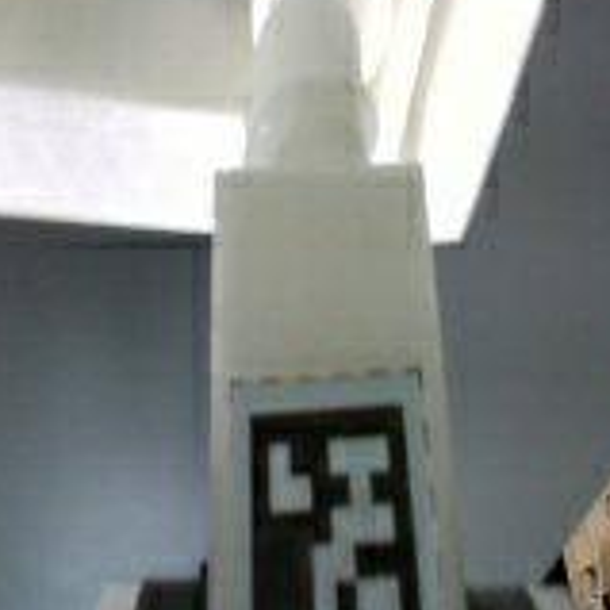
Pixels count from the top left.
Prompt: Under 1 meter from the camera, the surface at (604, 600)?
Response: No

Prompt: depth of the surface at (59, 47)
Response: 14.7 centimeters

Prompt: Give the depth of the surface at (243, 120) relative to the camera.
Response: 15.2 centimeters

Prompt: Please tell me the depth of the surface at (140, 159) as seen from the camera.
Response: 15.4 centimeters

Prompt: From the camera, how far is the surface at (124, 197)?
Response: 15.9 centimeters

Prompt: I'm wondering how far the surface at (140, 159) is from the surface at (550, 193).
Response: 14.5 centimeters

